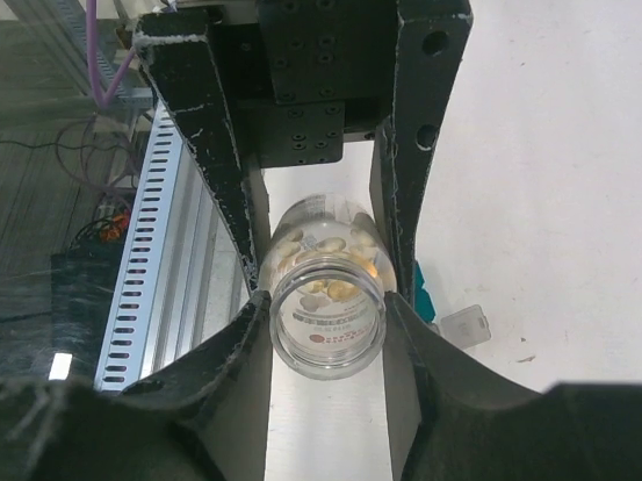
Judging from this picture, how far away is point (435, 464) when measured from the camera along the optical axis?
0.220 feet

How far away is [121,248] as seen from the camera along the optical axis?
0.432 meters

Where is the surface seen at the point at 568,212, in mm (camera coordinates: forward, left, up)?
(412, -230, 26)

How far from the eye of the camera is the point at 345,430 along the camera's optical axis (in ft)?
1.142

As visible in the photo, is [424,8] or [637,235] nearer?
[424,8]

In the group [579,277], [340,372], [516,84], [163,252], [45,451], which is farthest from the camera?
[516,84]

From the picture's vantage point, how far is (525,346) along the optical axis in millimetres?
364

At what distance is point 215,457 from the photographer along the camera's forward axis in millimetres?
66

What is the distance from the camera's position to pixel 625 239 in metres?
0.396

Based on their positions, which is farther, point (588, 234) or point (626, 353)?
point (588, 234)

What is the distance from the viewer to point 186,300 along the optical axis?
0.406 m

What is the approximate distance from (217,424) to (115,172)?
471mm

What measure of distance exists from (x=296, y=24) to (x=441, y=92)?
0.159ft

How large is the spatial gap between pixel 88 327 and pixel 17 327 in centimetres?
6.5

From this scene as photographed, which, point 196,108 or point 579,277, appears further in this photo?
point 579,277

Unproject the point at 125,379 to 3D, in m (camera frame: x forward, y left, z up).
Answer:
(0.381, 0.164, -0.117)

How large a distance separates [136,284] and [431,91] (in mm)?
353

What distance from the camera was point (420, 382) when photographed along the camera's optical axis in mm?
79

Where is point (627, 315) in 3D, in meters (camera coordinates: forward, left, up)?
(0.368, -0.258, -0.063)

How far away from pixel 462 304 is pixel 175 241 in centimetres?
26.8

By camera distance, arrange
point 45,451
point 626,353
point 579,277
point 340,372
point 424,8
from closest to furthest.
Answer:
point 45,451, point 424,8, point 340,372, point 626,353, point 579,277

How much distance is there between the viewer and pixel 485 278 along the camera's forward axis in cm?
39.1

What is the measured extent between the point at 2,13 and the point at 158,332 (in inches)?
30.58
